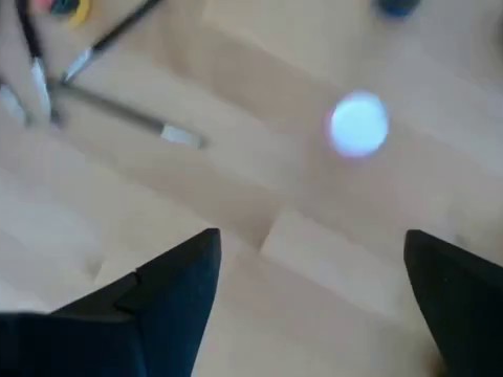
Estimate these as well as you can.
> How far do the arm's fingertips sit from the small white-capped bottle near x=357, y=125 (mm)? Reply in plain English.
The straight-line distance between the gripper tips and the small white-capped bottle near x=357, y=125 is 71 millimeters.
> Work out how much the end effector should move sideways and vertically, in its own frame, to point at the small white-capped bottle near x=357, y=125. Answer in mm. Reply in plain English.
The sideways and vertical offset from the gripper's axis to the small white-capped bottle near x=357, y=125 is 23 millimeters to the right and 27 millimeters up.
